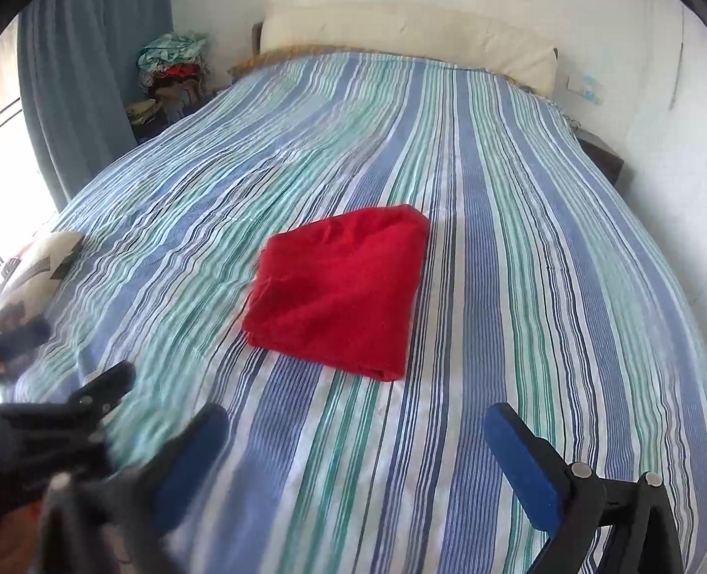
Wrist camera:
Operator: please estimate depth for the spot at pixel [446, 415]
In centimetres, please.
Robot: 25.0 centimetres from the camera.
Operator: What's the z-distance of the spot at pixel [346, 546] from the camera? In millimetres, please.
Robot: 172 millimetres, roughly.
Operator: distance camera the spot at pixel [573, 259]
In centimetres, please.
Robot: Somewhere near 41.2 centimetres.
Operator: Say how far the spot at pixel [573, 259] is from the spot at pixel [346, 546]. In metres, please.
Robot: Just about 0.512 metres.
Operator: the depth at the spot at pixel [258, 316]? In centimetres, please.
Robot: 32.1 centimetres from the camera.
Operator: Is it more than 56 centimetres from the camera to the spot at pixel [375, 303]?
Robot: No
